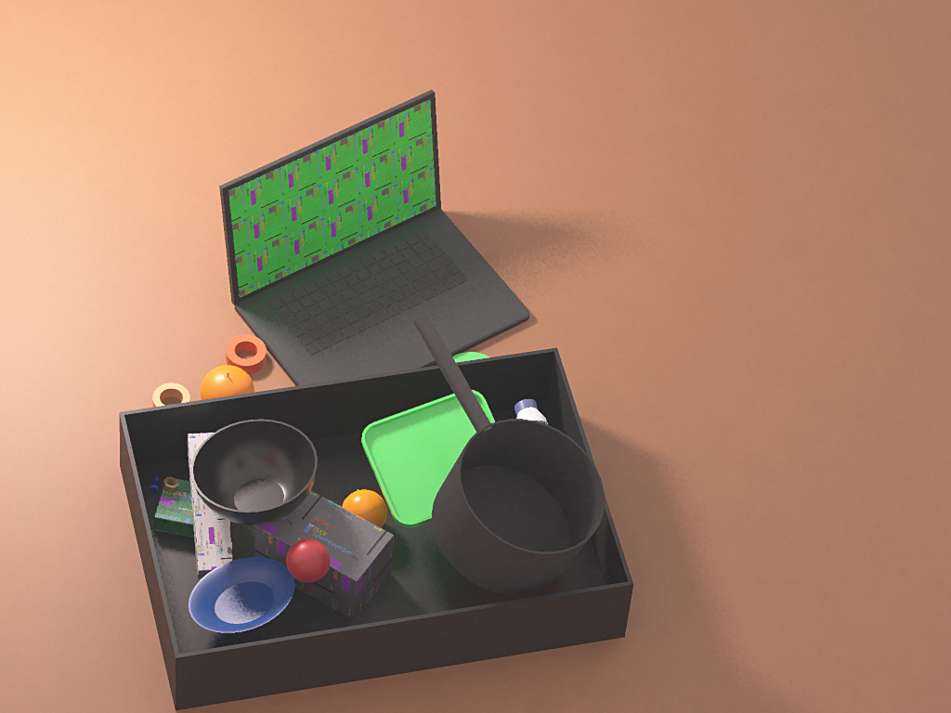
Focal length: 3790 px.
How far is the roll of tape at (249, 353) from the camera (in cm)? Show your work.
Real size ≈ 5.9 cm
Endpoints: (227, 343), (265, 361)
Size in the image = √((265 − 227)² + (361 − 343)²) = 42 px
Distance from the camera = focal length × real size ÷ size in the image = 3790 × 5.9 ÷ 42 = 532.4 cm
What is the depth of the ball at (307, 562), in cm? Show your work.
Real size ≈ 5.6 cm
Endpoints: (307, 538), (307, 582)
Size in the image = 582 − 538 = 44 px
Distance from the camera = focal length × real size ÷ size in the image = 3790 × 5.6 ÷ 44 = 482.4 cm
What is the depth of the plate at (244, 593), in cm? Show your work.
Real size ≈ 14.1 cm
Endpoints: (189, 612), (293, 577)
Size in the image = √((293 − 189)² + (612 − 577)²) = 110 px
Distance from the camera = focal length × real size ÷ size in the image = 3790 × 14.1 ÷ 110 = 485.8 cm
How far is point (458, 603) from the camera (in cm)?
499.7
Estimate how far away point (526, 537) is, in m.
4.948
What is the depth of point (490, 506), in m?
4.956
